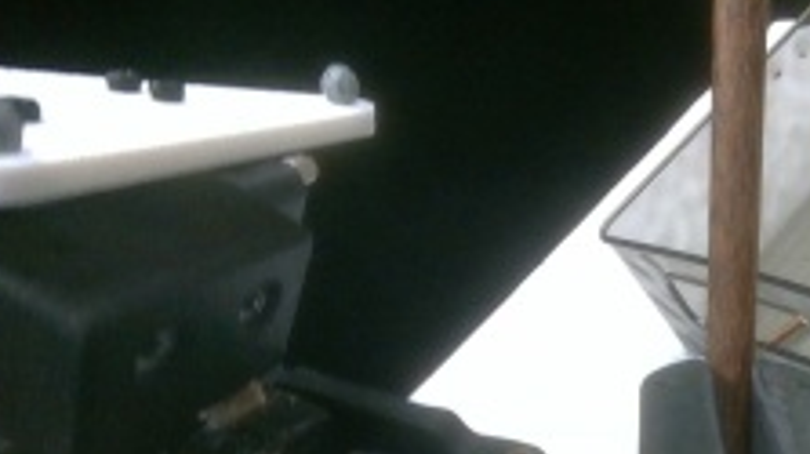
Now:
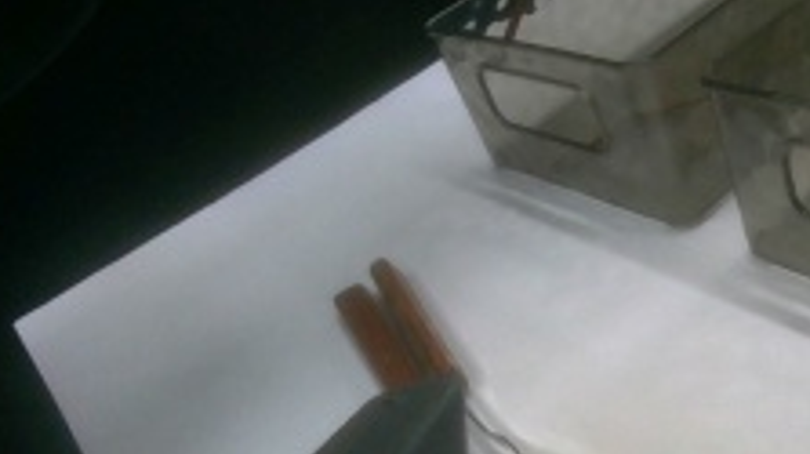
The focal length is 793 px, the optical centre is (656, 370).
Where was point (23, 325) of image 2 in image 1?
out of view
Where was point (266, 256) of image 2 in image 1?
out of view
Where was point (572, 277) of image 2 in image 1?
out of view
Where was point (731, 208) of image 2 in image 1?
out of view
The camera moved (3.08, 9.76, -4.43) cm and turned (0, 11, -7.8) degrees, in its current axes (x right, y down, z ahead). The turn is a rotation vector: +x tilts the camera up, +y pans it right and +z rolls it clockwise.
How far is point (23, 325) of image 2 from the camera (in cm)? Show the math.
Same point in image 1: out of view, so can't triangulate
Depth by eye ≈ 43.3 cm
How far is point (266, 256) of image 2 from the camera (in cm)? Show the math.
Same point in image 1: out of view, so can't triangulate
Depth by eye ≈ 41.7 cm
